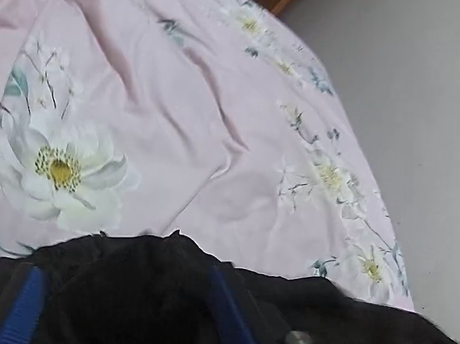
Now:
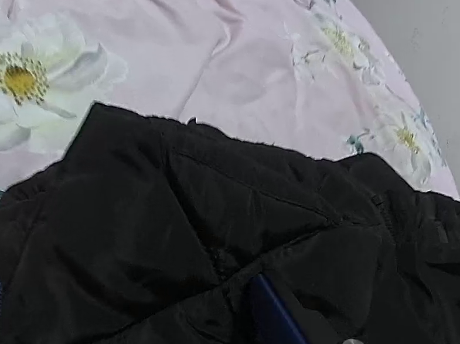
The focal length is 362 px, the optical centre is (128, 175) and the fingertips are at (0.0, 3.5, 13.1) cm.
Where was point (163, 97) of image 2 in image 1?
[162, 207]
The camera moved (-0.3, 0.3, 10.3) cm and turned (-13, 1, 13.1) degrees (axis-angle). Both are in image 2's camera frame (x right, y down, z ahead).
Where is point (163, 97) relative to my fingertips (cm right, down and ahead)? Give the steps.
Match in image 1: (162, 207)
Lens distortion: too large to triangulate
Estimated depth ≈ 32.0 cm
Right of the camera = (x - centre x) * depth / focal length = (163 - 128) * 32.0 / 362 = 3.1 cm
Down from the camera = (y - centre y) * depth / focal length = (97 - 175) * 32.0 / 362 = -6.9 cm
Offset = (right, down, depth) - fingertips = (3.1, -6.9, 32.0) - (0.0, 3.5, 13.1) = (3.1, -10.4, 18.9) cm
Between the fingers? no
